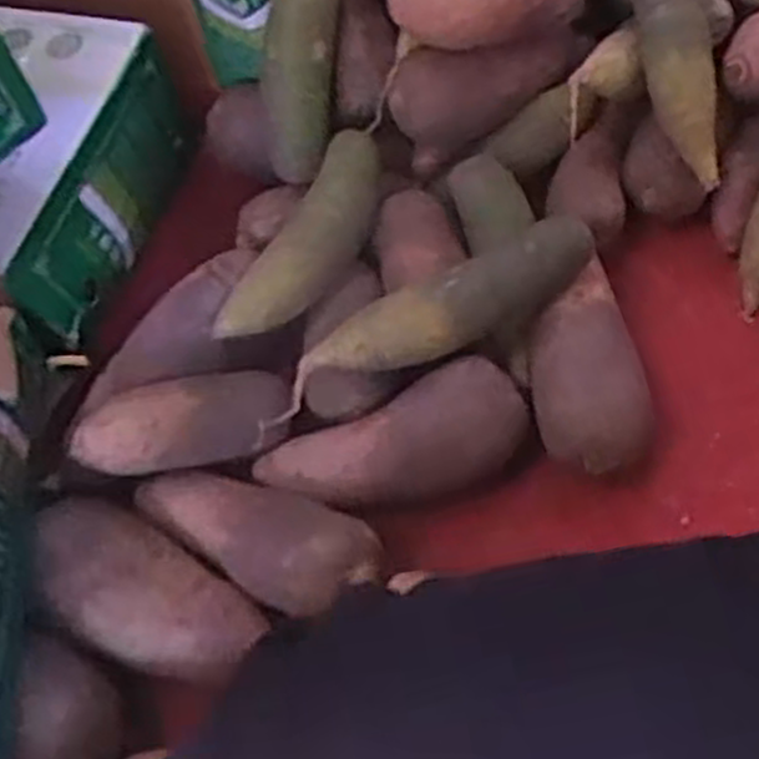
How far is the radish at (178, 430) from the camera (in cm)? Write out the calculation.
Endpoints: (69, 440), (288, 406)
Physical size ≈ 14.7 cm
Size in pixels = sqrt((288 - 69)^2 + (440 - 406)^2) = 222 px
Focal length ≈ 990 px
Distance = focal length * physical size / size in pixels = 990 * 14.7 / 222 = 65.6 cm
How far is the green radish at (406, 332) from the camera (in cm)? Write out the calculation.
Endpoints: (261, 425), (582, 270)
Physical size ≈ 24.3 cm
Size in pixels = sqrt((582 - 261)^2 + (425 - 270)^2) = 356 px
Distance = focal length * physical size / size in pixels = 990 * 24.3 / 356 = 67.6 cm
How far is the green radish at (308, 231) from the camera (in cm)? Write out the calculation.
Endpoints: (366, 132), (228, 338)
Physical size ≈ 18.3 cm
Size in pixels = sqrt((366 - 228)^2 + (338 - 132)^2) = 248 px
Distance = focal length * physical size / size in pixels = 990 * 18.3 / 248 = 73.1 cm
